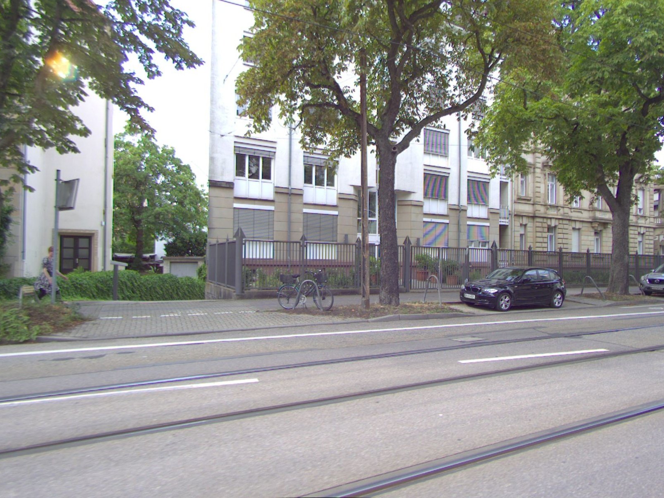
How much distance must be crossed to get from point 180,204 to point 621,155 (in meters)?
30.7

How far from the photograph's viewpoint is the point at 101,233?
81.8 ft

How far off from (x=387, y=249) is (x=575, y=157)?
35.6 ft

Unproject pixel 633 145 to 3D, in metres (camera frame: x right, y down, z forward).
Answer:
(12.67, -4.18, 17.39)

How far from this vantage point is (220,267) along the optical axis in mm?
16752

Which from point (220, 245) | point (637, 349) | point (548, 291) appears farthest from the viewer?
point (220, 245)

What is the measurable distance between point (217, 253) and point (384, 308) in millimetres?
8628

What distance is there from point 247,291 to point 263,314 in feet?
13.0

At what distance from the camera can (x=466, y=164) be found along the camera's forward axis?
92.0 feet

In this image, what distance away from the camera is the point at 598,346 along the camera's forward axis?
696 cm

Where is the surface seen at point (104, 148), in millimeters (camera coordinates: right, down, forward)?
(-13985, -5909, 24957)

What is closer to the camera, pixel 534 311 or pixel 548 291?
pixel 534 311

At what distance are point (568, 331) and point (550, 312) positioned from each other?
3.75 m

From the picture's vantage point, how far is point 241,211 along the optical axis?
20.5m

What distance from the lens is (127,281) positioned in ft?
62.5

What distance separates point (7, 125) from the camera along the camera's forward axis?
833 cm

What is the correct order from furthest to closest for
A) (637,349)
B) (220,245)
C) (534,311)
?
1. (220,245)
2. (534,311)
3. (637,349)

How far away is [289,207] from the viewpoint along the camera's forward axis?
21614 mm

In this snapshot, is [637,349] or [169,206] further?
[169,206]

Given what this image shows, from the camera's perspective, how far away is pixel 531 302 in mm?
15196

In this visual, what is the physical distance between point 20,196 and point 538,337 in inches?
757

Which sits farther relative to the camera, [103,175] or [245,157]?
[103,175]

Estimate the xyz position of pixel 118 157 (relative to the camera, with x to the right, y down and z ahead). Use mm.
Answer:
(-17204, -7068, 32761)
